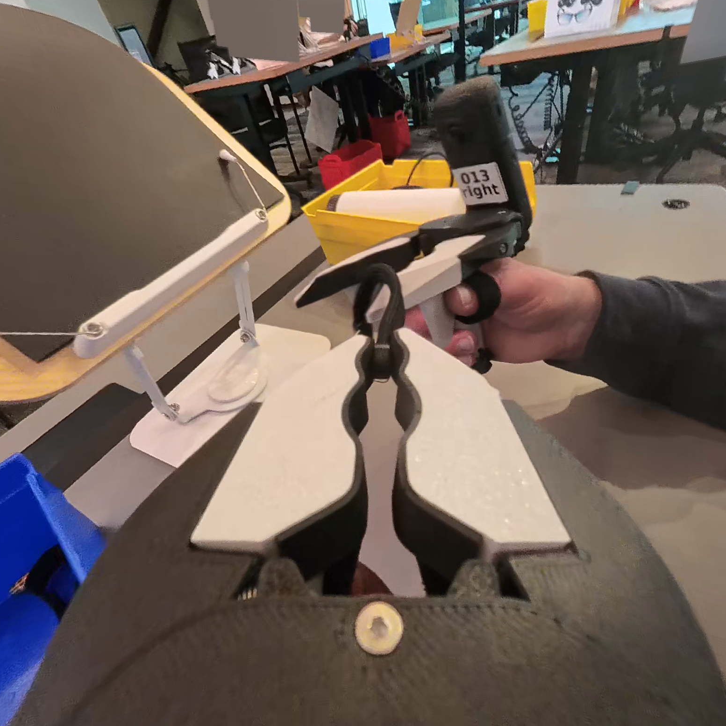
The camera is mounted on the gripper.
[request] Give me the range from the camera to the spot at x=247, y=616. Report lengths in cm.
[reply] About 5.1 cm from the camera.
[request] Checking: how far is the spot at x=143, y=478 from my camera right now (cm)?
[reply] Maybe 40.5 cm.
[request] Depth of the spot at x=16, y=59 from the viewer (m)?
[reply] About 0.361 m.
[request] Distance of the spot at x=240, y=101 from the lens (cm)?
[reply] 227.9 cm, roughly.
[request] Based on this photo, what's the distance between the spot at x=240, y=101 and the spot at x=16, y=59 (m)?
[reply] Around 2.332 m, point to point.
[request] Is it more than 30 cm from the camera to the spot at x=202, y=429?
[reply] Yes.
